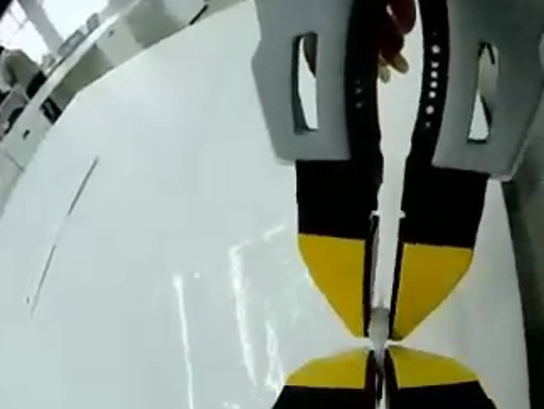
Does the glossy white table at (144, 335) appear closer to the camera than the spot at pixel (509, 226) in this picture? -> no
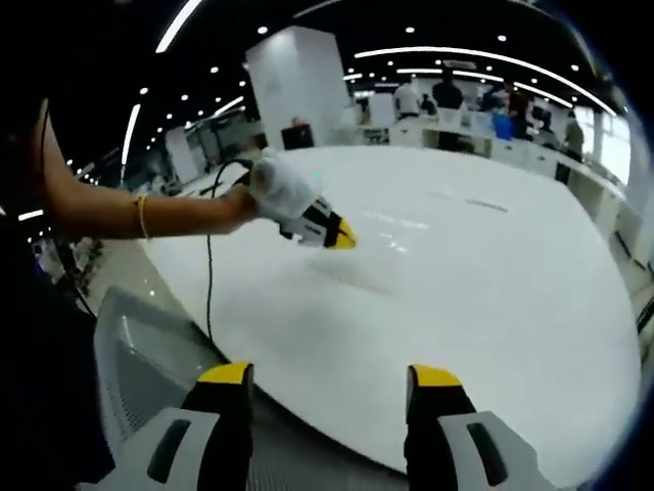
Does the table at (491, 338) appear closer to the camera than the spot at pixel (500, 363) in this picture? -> no
